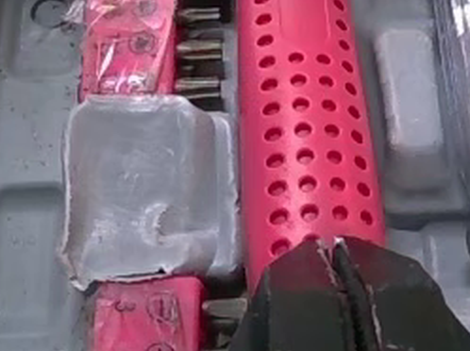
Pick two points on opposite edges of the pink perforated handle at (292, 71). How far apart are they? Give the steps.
True size ~ 2.0 cm
Edge pixels: (238, 76), (357, 67)
Size in pixels = sqrt((357 - 238)**2 + (76 - 67)**2) = 119 px
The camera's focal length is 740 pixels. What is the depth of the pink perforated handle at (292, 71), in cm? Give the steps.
Distance = focal length * true size / size in pixels = 740 * 2.0 / 119 = 12.4 cm
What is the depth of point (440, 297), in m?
0.08
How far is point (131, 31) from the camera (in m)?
0.13
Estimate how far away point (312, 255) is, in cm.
9.8
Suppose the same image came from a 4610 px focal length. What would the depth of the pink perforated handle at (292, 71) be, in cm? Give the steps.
Distance = focal length * true size / size in pixels = 4610 * 2.0 / 119 = 77.5 cm
